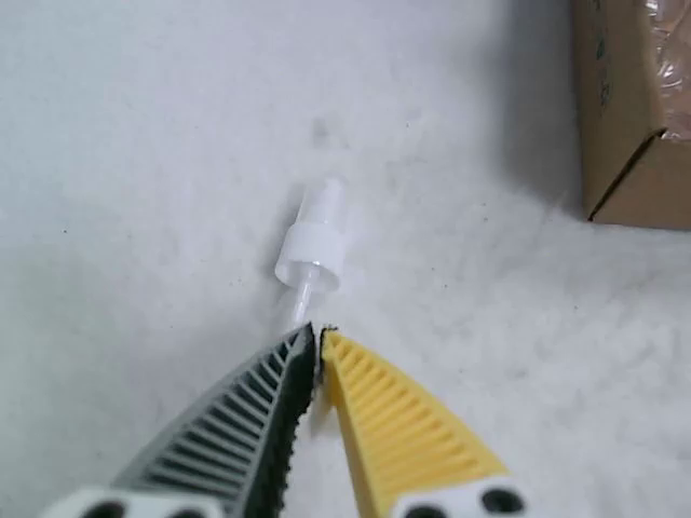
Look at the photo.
Query: Between the box at (637, 120) and the spot at (262, 18), which is nearer the lens? Answer in a sentence.
Result: The box at (637, 120) is nearer.
Query: I'd like to know which is nearer the camera: the spot at (192, 318) or the spot at (242, 431). Answer in a sentence.
Result: Pretty sure it's the spot at (242, 431).
Query: What distance separates the spot at (354, 428) from the camera? Tell me briefly.
Result: Close to 9.6cm.
Query: From where this photo was taken, how far away is the spot at (197, 28)? Answer in a sentence.
Result: The camera is 24.3cm from the spot at (197, 28).
Query: Quick one: depth of the spot at (471, 237)? Answer in a sentence.
Result: It's about 18.1cm away.
Query: Estimate the distance from the camera to the spot at (246, 222). Answer in a sentence.
Result: I'd say 19.0cm.
